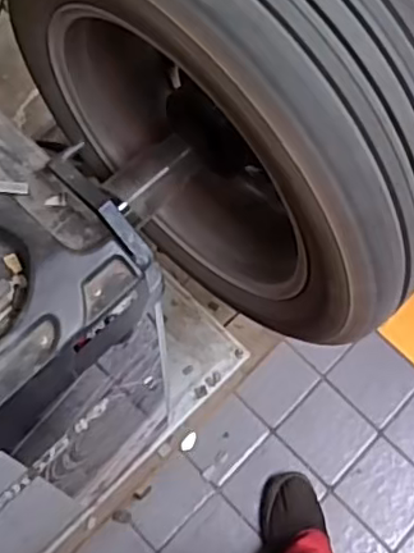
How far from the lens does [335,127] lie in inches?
24.30

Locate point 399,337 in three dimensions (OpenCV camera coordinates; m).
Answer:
(0.411, 0.128, 1.559)

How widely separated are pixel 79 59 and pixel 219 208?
0.923ft

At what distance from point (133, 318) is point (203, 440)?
821 millimetres

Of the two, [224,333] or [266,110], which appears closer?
[266,110]

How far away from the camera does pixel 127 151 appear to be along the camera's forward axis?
1064 millimetres

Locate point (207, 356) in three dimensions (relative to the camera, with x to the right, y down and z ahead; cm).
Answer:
(0.2, 15.0, 140.0)

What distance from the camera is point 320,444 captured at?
1476 mm

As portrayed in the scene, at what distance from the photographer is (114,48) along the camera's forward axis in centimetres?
93.4

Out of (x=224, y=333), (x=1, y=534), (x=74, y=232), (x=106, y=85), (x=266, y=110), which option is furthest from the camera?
(x=224, y=333)

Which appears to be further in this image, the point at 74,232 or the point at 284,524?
the point at 284,524

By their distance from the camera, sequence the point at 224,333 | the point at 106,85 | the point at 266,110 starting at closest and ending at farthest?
the point at 266,110 < the point at 106,85 < the point at 224,333

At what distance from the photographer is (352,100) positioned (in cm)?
61.7

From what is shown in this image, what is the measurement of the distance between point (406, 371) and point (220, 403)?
0.398 m

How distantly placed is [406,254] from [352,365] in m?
0.843

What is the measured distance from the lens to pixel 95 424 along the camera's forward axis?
49.91 inches

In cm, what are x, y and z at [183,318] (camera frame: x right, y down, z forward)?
(-4.4, 7.7, 139.3)

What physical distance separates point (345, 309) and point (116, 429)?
631 millimetres

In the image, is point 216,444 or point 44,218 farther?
point 216,444

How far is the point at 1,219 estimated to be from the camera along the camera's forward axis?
25.97 inches

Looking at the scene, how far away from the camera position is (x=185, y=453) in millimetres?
1457

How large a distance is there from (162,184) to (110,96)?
0.207 meters

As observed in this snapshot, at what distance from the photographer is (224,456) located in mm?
1458
